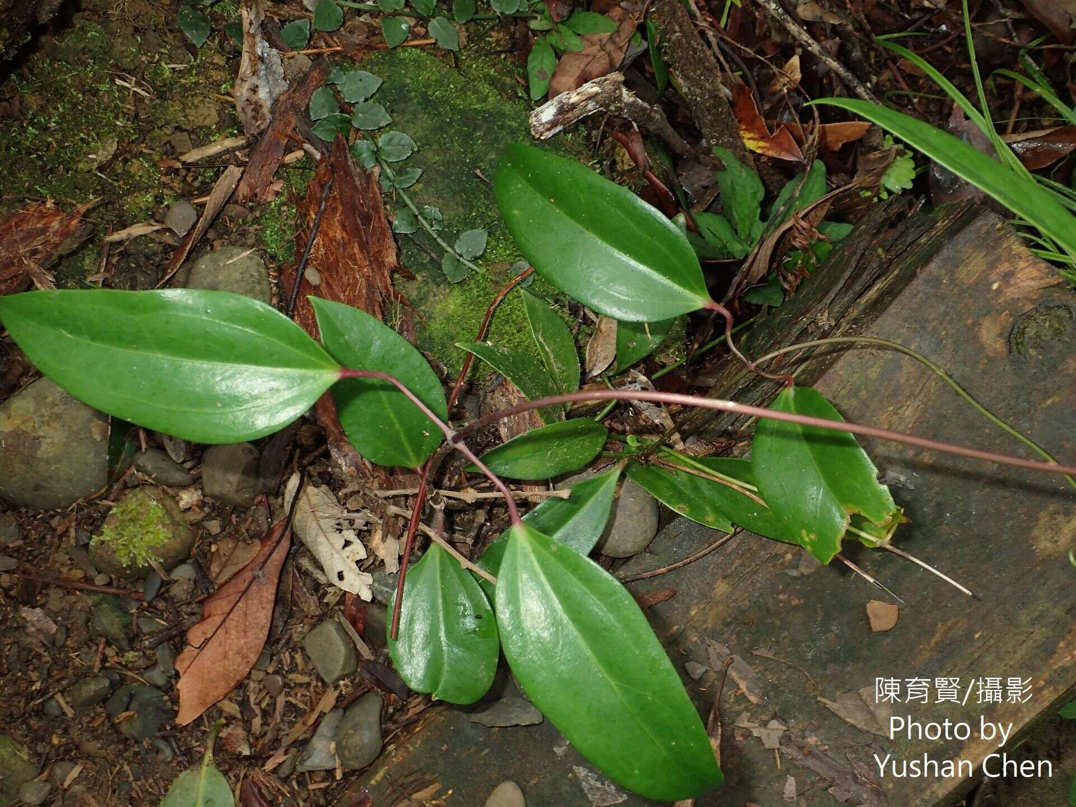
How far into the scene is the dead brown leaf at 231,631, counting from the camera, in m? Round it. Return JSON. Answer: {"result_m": 0.38}
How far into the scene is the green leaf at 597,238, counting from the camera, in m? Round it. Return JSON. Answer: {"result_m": 0.32}
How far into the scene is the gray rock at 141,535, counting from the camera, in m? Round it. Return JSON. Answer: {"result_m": 0.38}
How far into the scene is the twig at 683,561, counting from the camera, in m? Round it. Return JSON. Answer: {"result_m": 0.37}
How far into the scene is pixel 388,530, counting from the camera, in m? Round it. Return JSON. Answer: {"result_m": 0.38}
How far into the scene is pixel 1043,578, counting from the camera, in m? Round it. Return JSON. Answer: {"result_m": 0.36}
